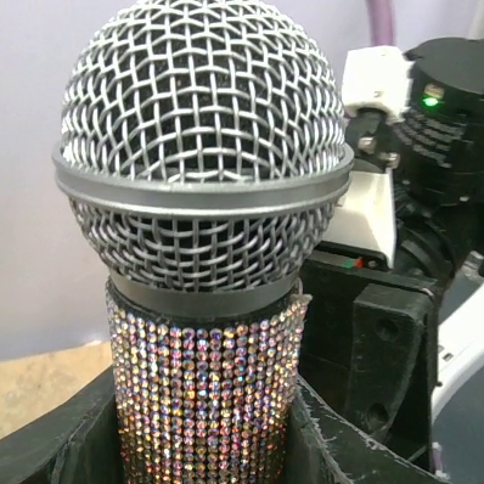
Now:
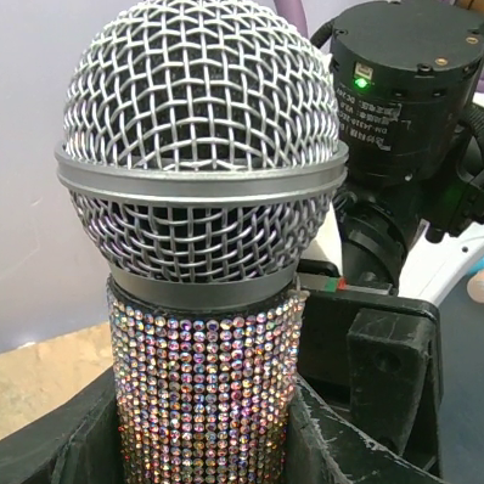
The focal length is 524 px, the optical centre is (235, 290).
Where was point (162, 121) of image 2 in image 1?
moved
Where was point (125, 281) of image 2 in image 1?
moved
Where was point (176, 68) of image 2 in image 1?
moved
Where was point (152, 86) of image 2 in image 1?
moved
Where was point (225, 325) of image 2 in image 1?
moved
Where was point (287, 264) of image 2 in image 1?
moved
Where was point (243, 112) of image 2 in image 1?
moved
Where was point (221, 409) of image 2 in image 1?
moved
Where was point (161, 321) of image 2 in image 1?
moved
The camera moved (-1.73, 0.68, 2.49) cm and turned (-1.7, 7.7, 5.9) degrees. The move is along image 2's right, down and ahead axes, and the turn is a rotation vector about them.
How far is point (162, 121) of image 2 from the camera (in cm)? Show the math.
Same point in image 1: it moved, so can't triangulate
Depth by eye ≈ 7.5 cm
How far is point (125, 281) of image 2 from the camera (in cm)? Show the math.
Same point in image 1: it moved, so can't triangulate
Depth by eye ≈ 9.1 cm
